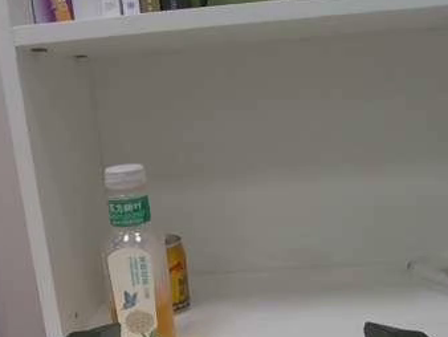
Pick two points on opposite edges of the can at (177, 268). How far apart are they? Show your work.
Physical size ≈ 9.8 cm
Edge pixels: (174, 233), (181, 311)
Size in pixels = sqrt((181 - 174)^2 + (311 - 233)^2) = 78 px
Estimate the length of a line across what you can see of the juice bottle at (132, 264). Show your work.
Physical size ≈ 5.9 cm
Edge pixels: (107, 268), (166, 260)
Size in pixels = sqrt((166 - 107)^2 + (268 - 260)^2) = 60 px
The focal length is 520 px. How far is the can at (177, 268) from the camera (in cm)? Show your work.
Depth = focal length * physical size / size in pixels = 520 * 9.8 / 78 = 65.3 cm
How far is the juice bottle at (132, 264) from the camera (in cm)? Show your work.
Depth = focal length * physical size / size in pixels = 520 * 5.9 / 60 = 51.1 cm
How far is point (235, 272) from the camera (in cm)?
77.9
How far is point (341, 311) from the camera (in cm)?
62.6
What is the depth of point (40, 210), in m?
0.529
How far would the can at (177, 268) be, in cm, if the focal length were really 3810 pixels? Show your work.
Depth = focal length * physical size / size in pixels = 3810 * 9.8 / 78 = 478.7 cm
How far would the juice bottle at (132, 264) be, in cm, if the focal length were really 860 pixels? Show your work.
Depth = focal length * physical size / size in pixels = 860 * 5.9 / 60 = 84.6 cm
